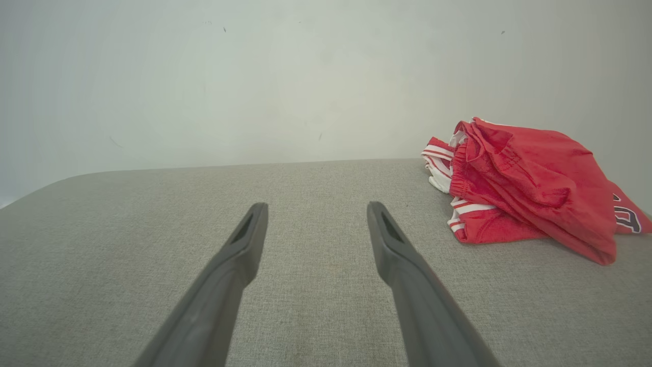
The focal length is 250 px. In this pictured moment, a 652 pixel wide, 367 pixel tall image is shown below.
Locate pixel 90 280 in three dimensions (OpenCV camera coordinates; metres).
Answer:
(-0.219, 0.093, 0.225)

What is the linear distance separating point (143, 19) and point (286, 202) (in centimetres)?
52.2

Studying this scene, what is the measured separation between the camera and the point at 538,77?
1.573ft

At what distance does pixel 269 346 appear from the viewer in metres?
0.169

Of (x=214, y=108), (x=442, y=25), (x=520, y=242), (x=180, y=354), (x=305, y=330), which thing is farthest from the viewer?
(x=214, y=108)

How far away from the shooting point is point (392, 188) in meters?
0.331

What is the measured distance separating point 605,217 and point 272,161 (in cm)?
56.1

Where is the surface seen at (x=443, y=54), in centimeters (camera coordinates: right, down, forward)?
(23.0, -24.5, 48.1)

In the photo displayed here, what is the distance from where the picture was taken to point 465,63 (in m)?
0.484

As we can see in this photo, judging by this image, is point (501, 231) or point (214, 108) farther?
point (214, 108)

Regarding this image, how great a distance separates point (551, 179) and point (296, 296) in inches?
9.99

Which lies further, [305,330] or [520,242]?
[520,242]

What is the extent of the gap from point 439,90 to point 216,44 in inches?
18.38

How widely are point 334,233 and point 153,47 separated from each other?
1.878ft

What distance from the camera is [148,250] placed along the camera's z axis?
0.254 meters

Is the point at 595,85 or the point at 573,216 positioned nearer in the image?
the point at 573,216

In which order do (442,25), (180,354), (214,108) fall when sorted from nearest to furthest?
(180,354)
(442,25)
(214,108)

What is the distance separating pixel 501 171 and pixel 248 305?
0.241 m

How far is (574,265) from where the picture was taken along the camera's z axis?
0.666 feet

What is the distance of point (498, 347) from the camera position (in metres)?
0.156

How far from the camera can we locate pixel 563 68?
467mm

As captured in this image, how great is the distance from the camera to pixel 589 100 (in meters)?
0.485

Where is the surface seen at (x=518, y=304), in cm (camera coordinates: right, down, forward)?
(14.3, 9.1, 17.9)
